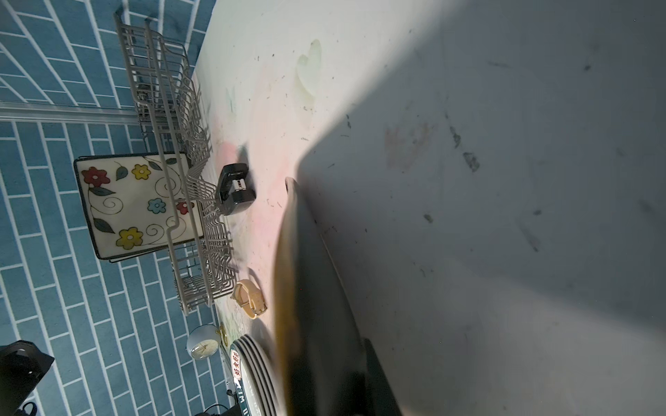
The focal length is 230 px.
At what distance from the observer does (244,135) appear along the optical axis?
0.303 m

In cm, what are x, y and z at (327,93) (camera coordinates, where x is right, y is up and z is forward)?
(-0.6, 8.1, 16.7)

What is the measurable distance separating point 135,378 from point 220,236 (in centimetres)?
57.7

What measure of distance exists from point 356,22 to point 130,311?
2.956 feet

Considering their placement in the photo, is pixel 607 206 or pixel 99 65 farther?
pixel 99 65

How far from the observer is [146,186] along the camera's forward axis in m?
0.567

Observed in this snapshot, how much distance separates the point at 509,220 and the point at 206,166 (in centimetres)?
55.2

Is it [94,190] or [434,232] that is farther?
[94,190]

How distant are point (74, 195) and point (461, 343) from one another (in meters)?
0.901

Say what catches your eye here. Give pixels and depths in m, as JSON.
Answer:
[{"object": "flowered plate", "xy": [134, 201], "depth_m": 0.556}]

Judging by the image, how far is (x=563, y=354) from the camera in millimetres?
89

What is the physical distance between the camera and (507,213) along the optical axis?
9.5 cm

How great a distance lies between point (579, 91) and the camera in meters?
0.075

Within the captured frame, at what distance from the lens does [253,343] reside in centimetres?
37.2

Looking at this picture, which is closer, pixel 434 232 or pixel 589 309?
pixel 589 309

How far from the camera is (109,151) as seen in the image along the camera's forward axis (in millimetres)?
648

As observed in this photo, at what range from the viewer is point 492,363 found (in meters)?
0.110

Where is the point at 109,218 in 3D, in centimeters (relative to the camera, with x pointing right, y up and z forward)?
(-51.8, -0.6, 53.4)
